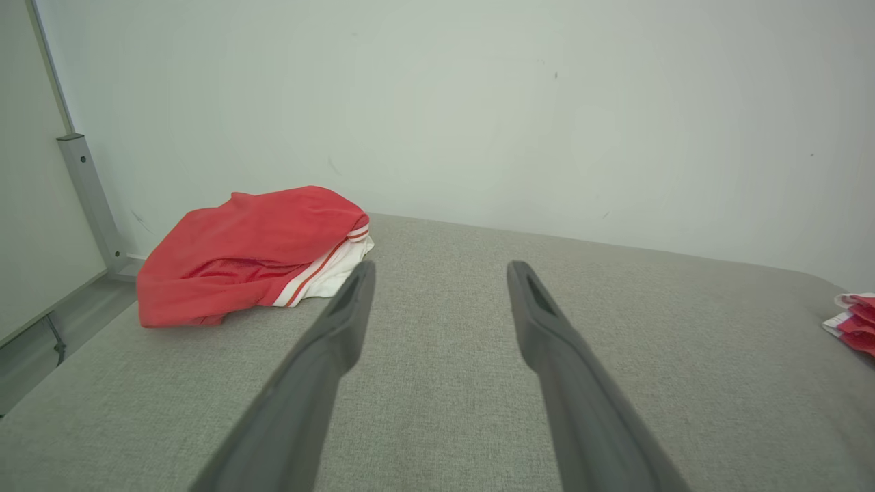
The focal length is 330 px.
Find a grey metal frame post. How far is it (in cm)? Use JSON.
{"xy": [89, 198], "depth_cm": 63.2}
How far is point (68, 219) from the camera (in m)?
0.613
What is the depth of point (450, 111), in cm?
59.5
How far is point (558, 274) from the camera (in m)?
0.395
